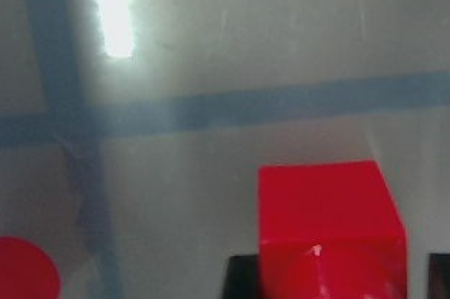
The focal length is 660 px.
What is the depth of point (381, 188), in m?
0.156
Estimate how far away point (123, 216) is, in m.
0.179
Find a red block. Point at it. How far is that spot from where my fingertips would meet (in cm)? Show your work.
Where the fingertips would meet: at (343, 293), depth ≈ 16.0 cm
Red block: at (331, 283), depth ≈ 12.5 cm
Ahead = object depth - fingertip depth = 12.5 - 16.0 = -3.5 cm
Right of the fingertips ≈ -0.5 cm
Down from the fingertips ≈ -1.5 cm
Straight-line distance = √(ahead² + right² + down²) = √((-3.5)² + (-0.5)² + (-1.5)²) = 3.8 cm
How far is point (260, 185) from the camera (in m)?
0.162
